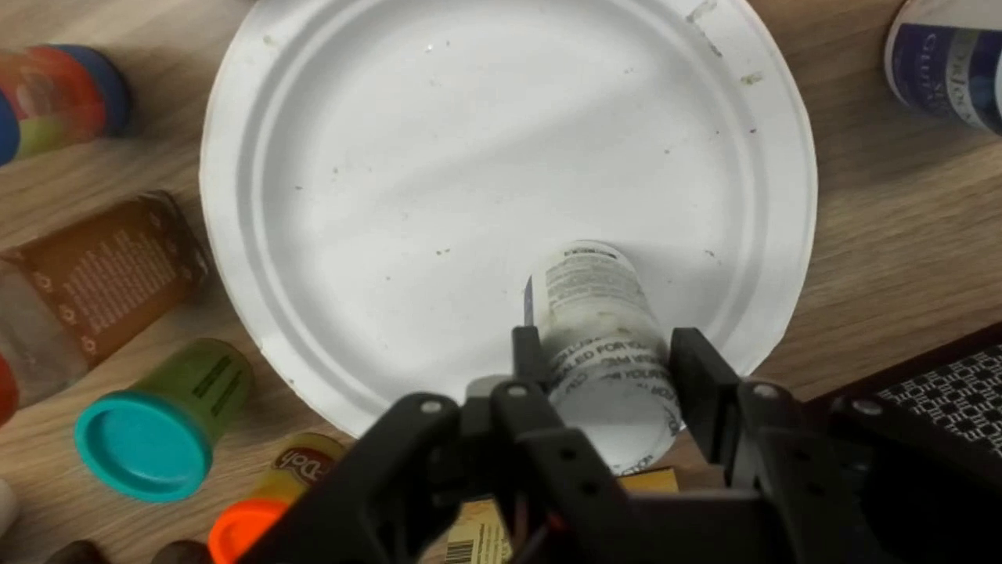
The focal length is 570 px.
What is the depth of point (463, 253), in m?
0.231
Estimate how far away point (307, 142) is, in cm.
20.5
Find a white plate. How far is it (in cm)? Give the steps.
Pixel: (447, 135)
Opposite edges: (207, 217), (814, 217)
Span in the image = 814 - 207 = 607 px
Actual span: about 21.7 cm
Distance from the camera = focal length * actual span / span in the image = 570 * 21.7 / 607 = 20.4 cm
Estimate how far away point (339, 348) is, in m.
0.246
